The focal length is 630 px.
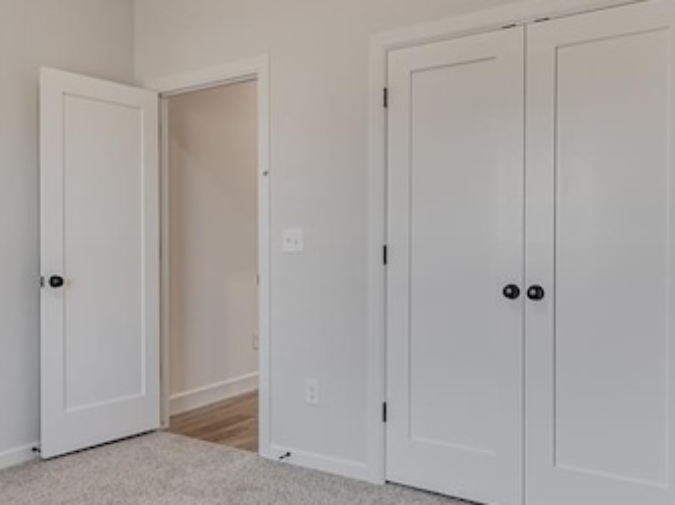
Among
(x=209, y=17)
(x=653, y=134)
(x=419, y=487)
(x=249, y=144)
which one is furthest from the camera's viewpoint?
(x=249, y=144)

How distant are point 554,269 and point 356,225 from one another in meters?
0.90

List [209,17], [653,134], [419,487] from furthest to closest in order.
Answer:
[209,17]
[419,487]
[653,134]

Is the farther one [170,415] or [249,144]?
[249,144]

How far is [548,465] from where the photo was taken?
8.39 feet

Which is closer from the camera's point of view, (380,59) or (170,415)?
(380,59)

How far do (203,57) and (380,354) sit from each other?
192 cm

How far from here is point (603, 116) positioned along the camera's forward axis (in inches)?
95.7

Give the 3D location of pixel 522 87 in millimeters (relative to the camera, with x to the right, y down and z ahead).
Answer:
(731, -660, 2583)

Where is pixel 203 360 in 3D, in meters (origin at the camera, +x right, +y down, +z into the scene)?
(-0.96, 0.77, 4.37)

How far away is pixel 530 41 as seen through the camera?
8.42 feet

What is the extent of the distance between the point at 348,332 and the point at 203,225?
180 cm

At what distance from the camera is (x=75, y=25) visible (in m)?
3.40

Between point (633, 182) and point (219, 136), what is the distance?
116 inches

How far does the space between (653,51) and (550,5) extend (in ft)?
1.40

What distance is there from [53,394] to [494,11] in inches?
109

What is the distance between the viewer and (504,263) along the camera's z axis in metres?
2.63

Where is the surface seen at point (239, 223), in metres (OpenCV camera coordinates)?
(-0.76, -0.22, 4.69)

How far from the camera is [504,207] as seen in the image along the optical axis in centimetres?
262

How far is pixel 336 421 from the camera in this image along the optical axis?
3.06 m

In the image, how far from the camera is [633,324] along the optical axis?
240cm

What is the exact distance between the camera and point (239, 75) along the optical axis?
3.33 metres

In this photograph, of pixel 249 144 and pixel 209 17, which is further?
pixel 249 144
